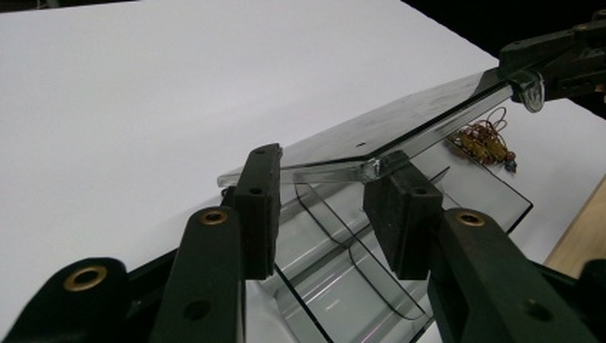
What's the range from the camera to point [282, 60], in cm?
~36.5 centimeters
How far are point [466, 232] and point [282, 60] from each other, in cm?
~34.1 centimeters
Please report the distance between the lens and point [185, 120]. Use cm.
~27.3 centimeters
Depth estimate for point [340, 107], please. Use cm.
~32.7 centimeters
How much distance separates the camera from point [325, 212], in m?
~0.236 meters
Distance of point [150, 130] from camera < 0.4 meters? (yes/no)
yes
